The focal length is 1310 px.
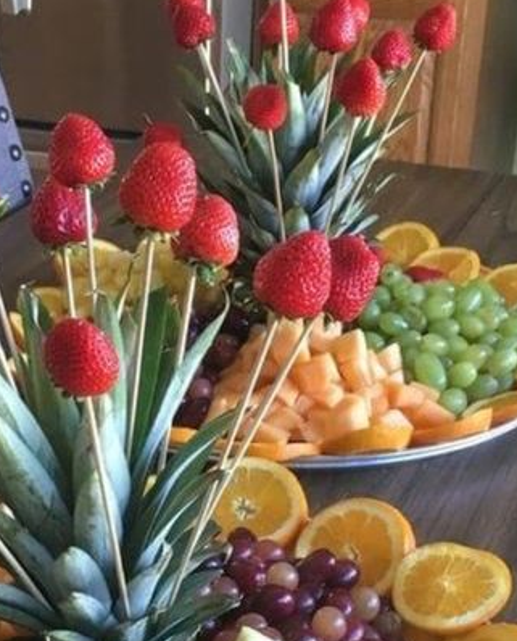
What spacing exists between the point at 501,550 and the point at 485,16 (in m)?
2.15

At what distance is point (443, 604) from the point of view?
0.97 metres

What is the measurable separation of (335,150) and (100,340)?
0.87 m

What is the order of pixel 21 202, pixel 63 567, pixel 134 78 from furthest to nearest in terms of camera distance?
pixel 134 78 > pixel 21 202 > pixel 63 567

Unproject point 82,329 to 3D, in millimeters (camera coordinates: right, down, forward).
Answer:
(-92, 5, 685)

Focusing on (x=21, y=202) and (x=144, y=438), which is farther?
(x=21, y=202)

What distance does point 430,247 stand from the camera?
1.74 meters

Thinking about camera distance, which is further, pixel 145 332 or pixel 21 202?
pixel 21 202

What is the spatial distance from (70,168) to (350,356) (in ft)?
1.77

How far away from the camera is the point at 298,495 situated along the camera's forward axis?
3.69 ft

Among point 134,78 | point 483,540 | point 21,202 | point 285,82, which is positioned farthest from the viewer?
point 134,78

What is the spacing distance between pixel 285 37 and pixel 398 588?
0.75 meters

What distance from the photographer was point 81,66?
315 cm

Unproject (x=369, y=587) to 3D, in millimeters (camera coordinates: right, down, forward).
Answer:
(88, 211, 1034)

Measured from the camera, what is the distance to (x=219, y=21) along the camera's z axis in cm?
298

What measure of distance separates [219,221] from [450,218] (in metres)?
1.14

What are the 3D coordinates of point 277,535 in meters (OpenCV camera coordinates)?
(0.02, 0.18, 1.10)

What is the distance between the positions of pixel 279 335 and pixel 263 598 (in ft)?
1.55

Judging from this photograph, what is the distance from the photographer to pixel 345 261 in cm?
83

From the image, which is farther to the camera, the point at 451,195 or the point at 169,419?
the point at 451,195

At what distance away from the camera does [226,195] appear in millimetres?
1557

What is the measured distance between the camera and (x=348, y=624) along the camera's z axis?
92 centimetres

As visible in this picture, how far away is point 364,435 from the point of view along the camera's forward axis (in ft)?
4.09
